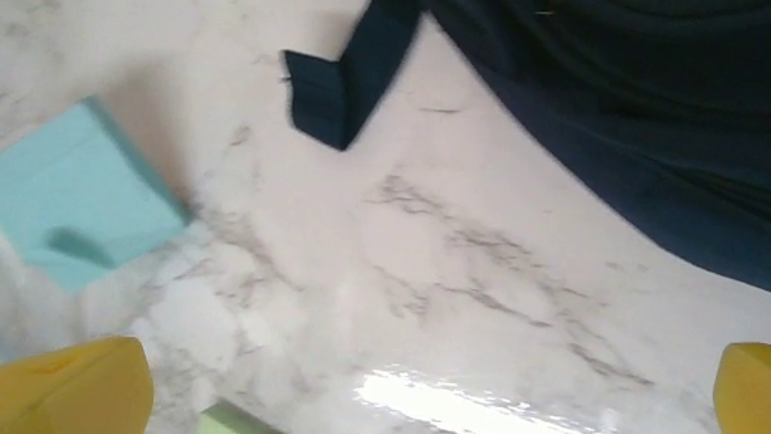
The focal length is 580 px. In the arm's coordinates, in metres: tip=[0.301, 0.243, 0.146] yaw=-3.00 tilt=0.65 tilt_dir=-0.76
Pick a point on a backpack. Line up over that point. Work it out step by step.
Backpack: at (698, 5)
Spot straight below the gripper: (590, 247)
Offset right in the image ≈ 0.040 m
Offset up in the image ≈ 0.065 m
Image right, in the arm's axes = (cos(yaw), sin(yaw)) = (cos(-3.00), sin(-3.00)) = (-0.990, -0.141)
Image up, in the arm's axes = (-sin(yaw), cos(yaw)) = (0.141, -0.990)
Move = offset right × image right + offset up × image up = 0.040 × (-0.990, -0.141) + 0.065 × (0.141, -0.990) = (-0.030, -0.070) m
Goal = tip + move = (0.301, 0.243) + (-0.030, -0.070) = (0.271, 0.173) m
Distance to move = √((-0.030)² + (-0.070)²) = 0.076 m
Lined up before moving (within 0.02 m)? 0.076 ≥ 0.02, so no
